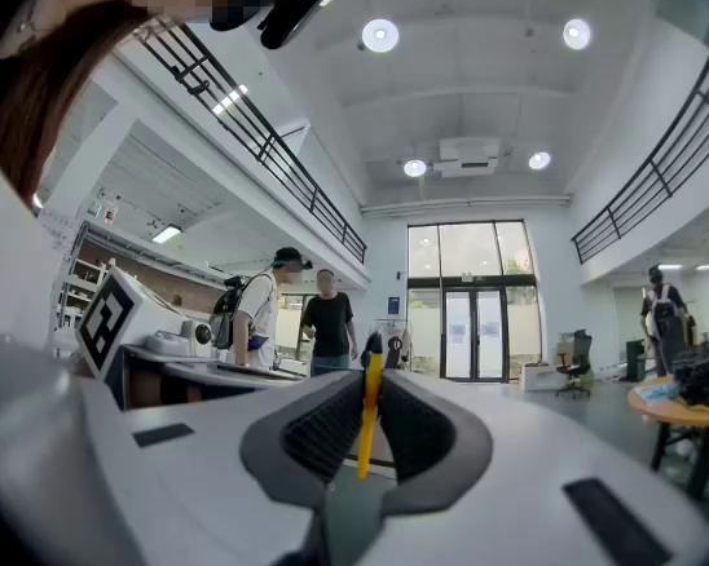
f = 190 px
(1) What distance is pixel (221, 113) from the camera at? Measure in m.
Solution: Around 2.032 meters
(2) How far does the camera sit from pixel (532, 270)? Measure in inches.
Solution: Around 143.4 inches
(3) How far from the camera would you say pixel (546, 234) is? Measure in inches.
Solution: Around 134.7 inches
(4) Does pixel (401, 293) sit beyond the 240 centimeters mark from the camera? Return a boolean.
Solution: True
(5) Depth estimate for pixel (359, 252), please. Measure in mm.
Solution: Around 4821 millimeters
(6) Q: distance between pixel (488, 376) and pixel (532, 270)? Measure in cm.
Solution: Around 276.3 centimeters
